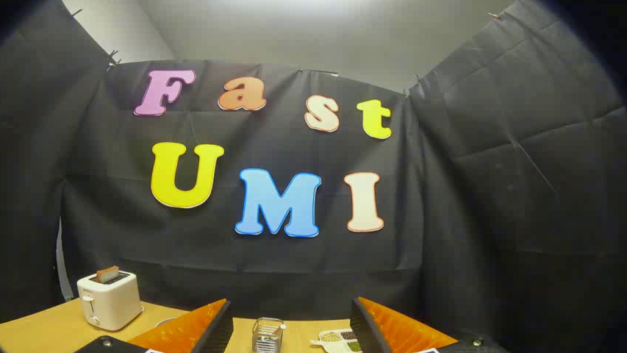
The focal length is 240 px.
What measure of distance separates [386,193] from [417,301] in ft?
1.78

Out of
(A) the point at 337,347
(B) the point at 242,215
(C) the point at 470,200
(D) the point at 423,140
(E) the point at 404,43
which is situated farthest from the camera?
(E) the point at 404,43

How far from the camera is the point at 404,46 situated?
4.695ft

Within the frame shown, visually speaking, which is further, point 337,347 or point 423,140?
point 423,140

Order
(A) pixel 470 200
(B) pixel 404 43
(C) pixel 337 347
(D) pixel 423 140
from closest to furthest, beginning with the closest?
1. (C) pixel 337 347
2. (A) pixel 470 200
3. (D) pixel 423 140
4. (B) pixel 404 43

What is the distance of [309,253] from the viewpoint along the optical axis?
2.802 feet

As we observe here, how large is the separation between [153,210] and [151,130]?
444 mm

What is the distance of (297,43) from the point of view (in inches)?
60.95

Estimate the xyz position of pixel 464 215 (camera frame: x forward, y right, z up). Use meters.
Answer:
(0.744, 0.551, -0.138)

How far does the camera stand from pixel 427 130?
40.30 inches

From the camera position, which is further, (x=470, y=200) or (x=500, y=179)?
(x=470, y=200)

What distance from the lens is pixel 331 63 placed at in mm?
1582

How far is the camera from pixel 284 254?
84.0cm

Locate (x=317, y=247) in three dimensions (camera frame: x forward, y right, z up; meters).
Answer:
(0.866, 0.016, -0.303)

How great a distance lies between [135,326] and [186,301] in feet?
0.95

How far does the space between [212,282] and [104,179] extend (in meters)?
0.74

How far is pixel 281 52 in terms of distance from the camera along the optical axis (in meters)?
1.62

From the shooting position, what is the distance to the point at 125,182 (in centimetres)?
82.3

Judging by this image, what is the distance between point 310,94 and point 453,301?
46.33 inches

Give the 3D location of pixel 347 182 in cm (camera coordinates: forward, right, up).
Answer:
(96.8, 13.7, -2.7)

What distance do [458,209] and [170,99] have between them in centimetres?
139.1

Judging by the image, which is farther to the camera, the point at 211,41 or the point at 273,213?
the point at 211,41

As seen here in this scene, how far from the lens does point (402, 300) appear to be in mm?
810
